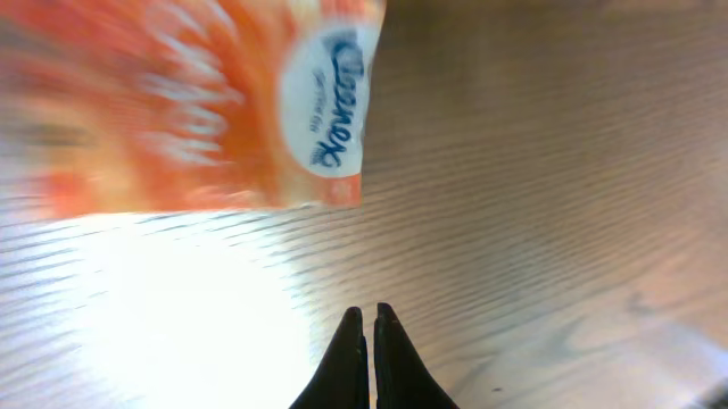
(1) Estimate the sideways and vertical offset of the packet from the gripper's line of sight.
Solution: left 5.2 centimetres, up 5.6 centimetres
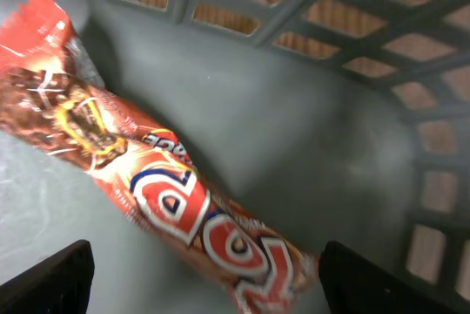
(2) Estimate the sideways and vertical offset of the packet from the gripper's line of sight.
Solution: left 6.1 centimetres, up 5.3 centimetres
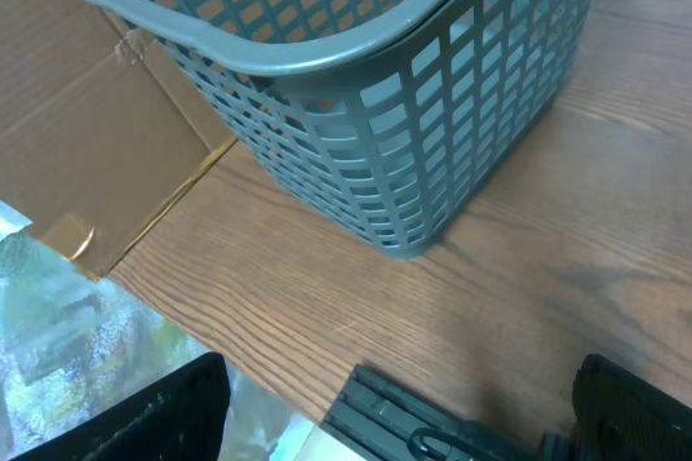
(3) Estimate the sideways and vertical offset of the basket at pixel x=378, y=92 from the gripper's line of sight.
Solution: left 1.0 centimetres, up 3.7 centimetres
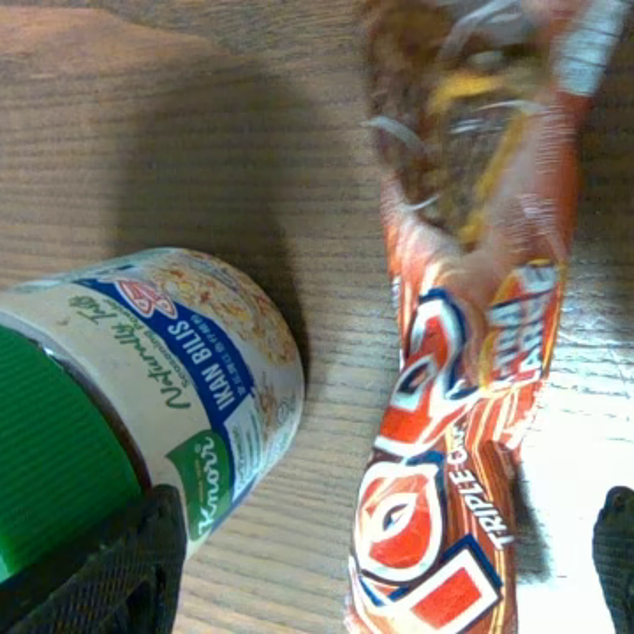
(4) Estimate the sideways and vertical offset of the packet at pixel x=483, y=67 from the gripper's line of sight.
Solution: right 1.7 centimetres, up 6.8 centimetres
